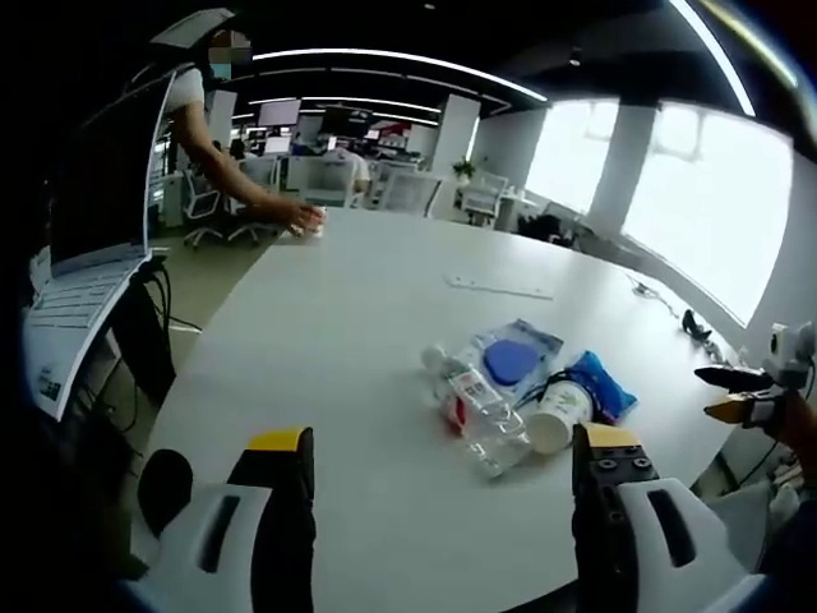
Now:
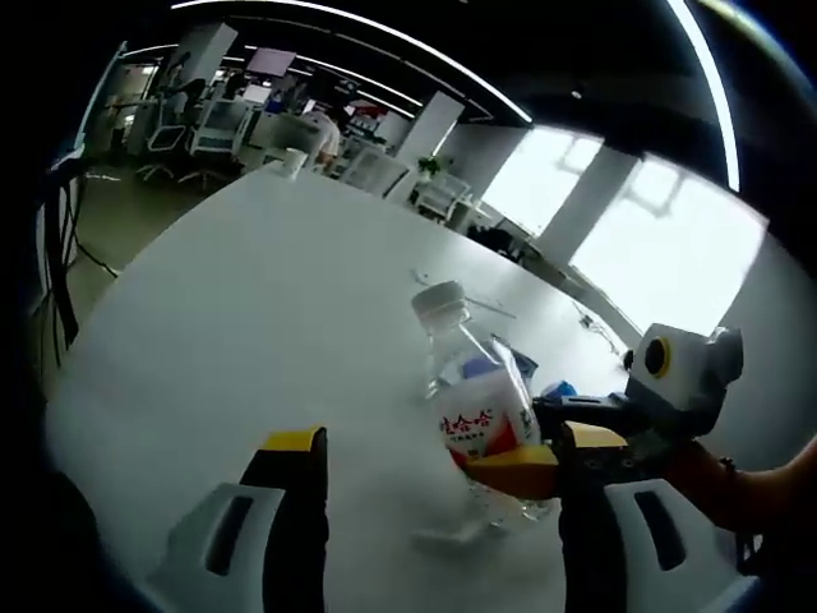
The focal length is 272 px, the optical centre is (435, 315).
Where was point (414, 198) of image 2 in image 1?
[459, 203]
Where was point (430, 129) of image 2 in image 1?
[457, 132]
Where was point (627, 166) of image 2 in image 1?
[648, 120]
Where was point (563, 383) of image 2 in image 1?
[587, 353]
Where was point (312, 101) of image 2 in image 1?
[332, 137]
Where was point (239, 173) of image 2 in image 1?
[285, 220]
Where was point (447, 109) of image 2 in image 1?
[466, 108]
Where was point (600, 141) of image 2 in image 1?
[616, 101]
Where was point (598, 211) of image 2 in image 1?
[635, 173]
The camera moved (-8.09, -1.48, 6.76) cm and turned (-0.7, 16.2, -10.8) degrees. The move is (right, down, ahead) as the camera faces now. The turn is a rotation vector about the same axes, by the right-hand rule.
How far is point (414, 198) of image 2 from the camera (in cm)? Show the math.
Match in image 1: (459, 203)
Lens distortion: too large to triangulate
Depth by eye ≈ 306.4 cm
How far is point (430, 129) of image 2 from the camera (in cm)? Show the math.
Match in image 1: (457, 132)
Lens distortion: too large to triangulate
Depth by eye ≈ 457.6 cm
